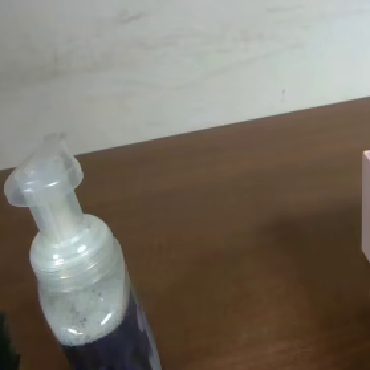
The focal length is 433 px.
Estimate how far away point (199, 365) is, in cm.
28.9
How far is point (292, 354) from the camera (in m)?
0.285
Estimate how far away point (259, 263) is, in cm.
36.6
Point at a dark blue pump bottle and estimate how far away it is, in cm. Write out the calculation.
Pixel: (86, 305)
Endpoints: (40, 301), (126, 270)
Apparent size = √((126 - 40)² + (301 - 270)²) = 91 px
Real size ≈ 4.2 cm
Depth = focal length · real size / apparent size = 433 · 4.2 / 91 = 20.0 cm
